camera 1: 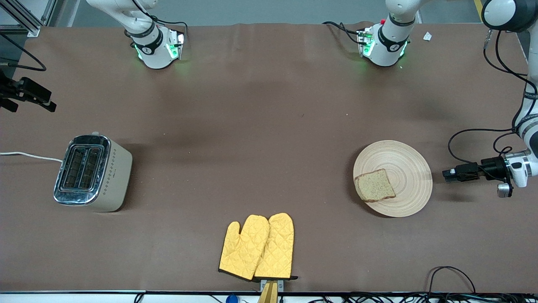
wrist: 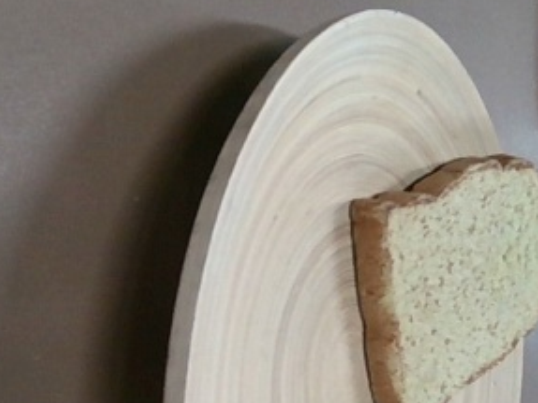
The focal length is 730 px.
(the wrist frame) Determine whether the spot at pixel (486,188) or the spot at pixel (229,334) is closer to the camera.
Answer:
the spot at pixel (229,334)
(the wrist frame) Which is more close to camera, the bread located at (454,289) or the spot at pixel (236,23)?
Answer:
the spot at pixel (236,23)
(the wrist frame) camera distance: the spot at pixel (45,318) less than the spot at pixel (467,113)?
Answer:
yes
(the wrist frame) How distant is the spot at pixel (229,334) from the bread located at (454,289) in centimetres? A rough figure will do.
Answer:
16 cm
